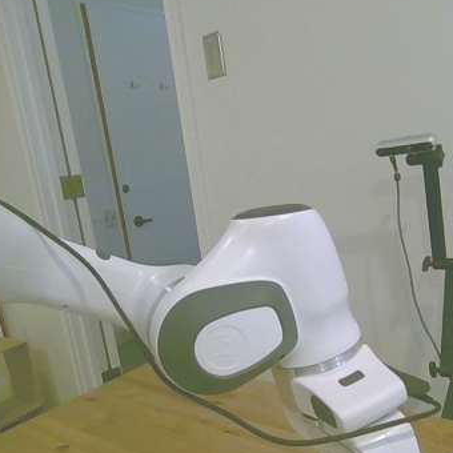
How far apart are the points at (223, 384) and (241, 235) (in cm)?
11.7
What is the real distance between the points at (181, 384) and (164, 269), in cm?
13.3
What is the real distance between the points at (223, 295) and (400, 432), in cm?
17.5
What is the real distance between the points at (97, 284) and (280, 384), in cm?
18.7
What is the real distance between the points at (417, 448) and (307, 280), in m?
0.157
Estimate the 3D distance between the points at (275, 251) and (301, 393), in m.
0.124
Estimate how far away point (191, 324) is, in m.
0.383
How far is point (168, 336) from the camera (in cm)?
39.0
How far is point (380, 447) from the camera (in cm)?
40.2
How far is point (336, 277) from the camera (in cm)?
42.8
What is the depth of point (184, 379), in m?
0.397
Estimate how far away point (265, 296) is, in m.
0.395
